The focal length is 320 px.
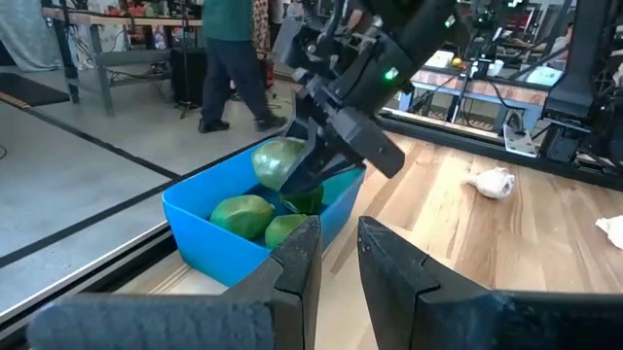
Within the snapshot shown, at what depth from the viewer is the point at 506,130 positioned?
0.679 m

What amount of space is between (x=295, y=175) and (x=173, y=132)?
2.813 meters

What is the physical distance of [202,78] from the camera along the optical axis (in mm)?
3474

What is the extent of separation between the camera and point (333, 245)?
32.6 cm

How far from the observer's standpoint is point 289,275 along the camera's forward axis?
64 mm

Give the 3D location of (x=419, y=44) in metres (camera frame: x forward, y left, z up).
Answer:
(0.251, -0.084, 0.107)

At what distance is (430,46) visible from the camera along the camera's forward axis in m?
0.255

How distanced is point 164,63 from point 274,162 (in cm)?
404.4

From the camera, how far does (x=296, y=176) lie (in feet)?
0.904

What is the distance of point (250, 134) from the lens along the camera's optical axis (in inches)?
116.31

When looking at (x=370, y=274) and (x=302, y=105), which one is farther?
(x=302, y=105)

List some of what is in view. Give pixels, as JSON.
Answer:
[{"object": "person", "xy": [229, 58]}]

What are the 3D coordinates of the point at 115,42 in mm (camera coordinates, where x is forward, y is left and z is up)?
(3333, 2117, 1448)

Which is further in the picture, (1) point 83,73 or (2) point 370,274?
(1) point 83,73

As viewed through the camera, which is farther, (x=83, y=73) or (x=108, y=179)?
(x=83, y=73)

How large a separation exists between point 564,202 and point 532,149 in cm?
16.8

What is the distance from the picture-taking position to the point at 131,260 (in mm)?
260
